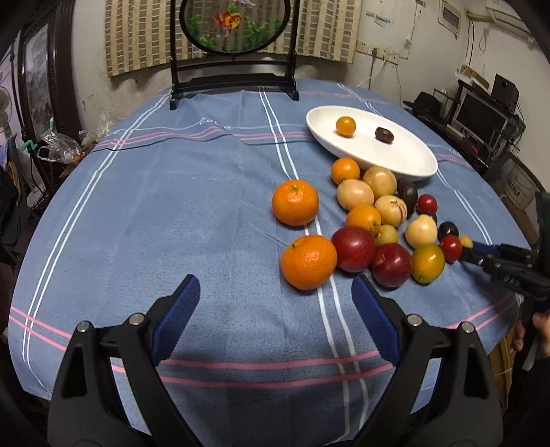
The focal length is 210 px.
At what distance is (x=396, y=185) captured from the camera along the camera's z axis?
0.23 metres

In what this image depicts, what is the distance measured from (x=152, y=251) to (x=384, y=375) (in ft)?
0.72

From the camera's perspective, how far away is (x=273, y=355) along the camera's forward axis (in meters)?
0.12

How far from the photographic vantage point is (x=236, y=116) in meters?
0.40

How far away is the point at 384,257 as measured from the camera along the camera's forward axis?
157mm

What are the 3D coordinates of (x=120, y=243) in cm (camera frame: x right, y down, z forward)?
(-16.1, 2.6, 17.7)

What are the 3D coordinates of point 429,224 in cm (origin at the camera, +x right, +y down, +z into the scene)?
(16.5, 0.7, 18.1)

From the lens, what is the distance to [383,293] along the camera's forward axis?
0.16 m

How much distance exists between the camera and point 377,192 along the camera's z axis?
8.99 inches

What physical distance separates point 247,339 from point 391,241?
0.508 ft

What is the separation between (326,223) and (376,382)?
0.16m

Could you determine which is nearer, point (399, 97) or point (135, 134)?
point (135, 134)

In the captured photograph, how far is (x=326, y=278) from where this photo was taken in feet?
0.49

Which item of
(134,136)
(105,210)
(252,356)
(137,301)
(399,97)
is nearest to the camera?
(252,356)

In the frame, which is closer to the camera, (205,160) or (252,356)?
(252,356)

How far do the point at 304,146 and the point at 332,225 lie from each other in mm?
164

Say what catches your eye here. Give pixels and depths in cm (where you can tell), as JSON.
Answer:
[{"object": "small yellow-brown fruit", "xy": [465, 240]}, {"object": "large mandarin", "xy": [308, 261], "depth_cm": 14.4}, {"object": "small orange fruit", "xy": [345, 126], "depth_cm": 33.5}, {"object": "white plate", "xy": [395, 151], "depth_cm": 34.6}]

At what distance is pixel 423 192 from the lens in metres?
0.27
